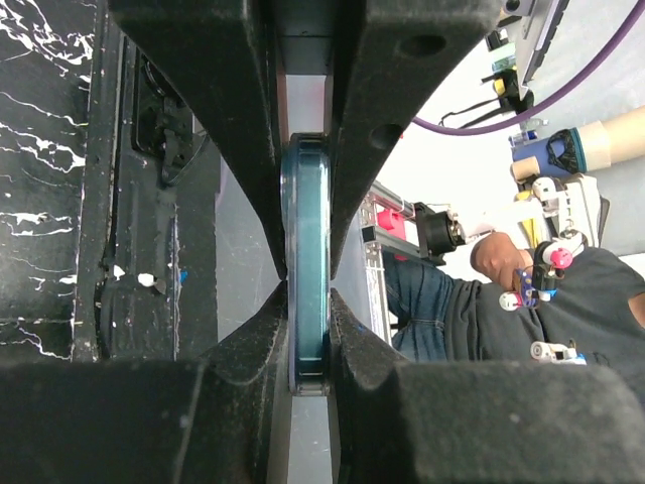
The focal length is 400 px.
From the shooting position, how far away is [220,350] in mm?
84

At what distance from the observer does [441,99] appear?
237.7 centimetres

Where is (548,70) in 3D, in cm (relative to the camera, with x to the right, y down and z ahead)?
(140.5, -105.2, 234.5)

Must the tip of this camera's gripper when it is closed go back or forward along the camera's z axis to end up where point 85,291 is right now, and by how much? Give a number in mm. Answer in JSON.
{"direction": "forward", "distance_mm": 180}

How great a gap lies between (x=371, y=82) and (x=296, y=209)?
0.038 meters

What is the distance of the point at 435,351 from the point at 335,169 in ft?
3.279

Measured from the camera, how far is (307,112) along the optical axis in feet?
2.307

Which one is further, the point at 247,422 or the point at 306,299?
the point at 306,299

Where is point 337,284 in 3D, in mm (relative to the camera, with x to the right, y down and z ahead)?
(37, 67, 671)

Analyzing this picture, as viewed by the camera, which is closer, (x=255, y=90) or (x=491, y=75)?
(x=255, y=90)

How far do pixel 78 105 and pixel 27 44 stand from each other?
56mm

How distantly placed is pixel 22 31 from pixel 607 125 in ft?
7.808

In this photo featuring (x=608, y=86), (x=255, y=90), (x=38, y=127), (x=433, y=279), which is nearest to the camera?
(x=255, y=90)

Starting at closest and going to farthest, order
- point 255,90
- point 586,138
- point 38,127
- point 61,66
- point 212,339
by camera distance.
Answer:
1. point 255,90
2. point 38,127
3. point 61,66
4. point 212,339
5. point 586,138

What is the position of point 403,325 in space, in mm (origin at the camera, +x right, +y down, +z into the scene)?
(247, 223, 1100)

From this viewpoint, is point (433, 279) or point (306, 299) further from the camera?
point (433, 279)

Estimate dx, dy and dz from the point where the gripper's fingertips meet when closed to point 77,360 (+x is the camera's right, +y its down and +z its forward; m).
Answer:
(-0.189, 0.074, 0.164)

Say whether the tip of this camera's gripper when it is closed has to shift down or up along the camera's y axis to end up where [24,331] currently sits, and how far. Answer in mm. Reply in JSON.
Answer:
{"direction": "down", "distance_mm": 45}

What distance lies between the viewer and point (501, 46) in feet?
7.636

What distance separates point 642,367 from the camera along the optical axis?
0.899m

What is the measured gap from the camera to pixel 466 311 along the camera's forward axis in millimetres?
1017

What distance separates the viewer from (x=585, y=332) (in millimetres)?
942

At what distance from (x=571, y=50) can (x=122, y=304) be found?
9.317 feet

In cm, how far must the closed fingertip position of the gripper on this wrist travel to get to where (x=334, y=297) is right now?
2.5

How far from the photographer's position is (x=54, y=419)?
30 mm

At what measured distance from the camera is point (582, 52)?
2.274 meters

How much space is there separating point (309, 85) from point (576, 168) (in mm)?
1878
